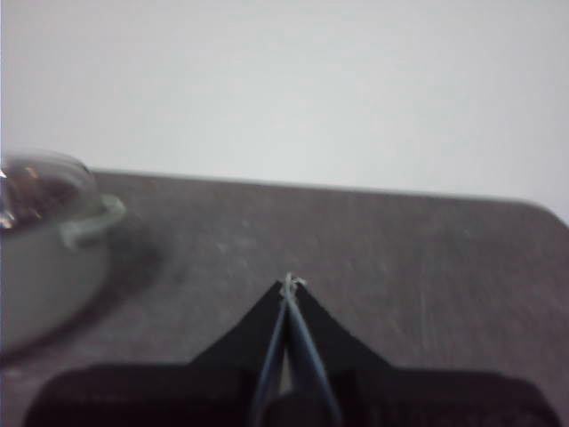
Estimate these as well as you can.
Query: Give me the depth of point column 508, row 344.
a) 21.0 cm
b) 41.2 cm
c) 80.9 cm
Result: b
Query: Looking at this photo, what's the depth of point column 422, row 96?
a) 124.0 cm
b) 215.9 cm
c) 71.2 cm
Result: c
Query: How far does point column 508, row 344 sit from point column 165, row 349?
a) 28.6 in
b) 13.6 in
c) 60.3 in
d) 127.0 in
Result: b
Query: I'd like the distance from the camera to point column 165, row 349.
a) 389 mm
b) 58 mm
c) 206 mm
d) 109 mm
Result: a
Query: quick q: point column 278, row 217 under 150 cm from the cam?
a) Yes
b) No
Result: a
